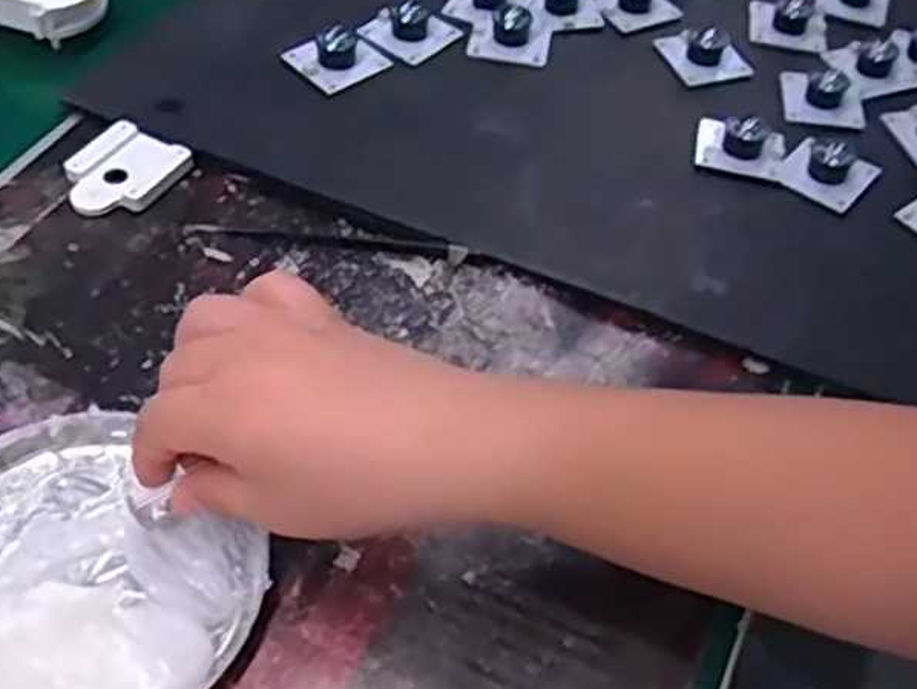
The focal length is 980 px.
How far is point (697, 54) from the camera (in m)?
0.552
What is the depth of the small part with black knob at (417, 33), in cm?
54.6
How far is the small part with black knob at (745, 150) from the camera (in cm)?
50.5
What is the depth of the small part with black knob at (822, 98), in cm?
54.2
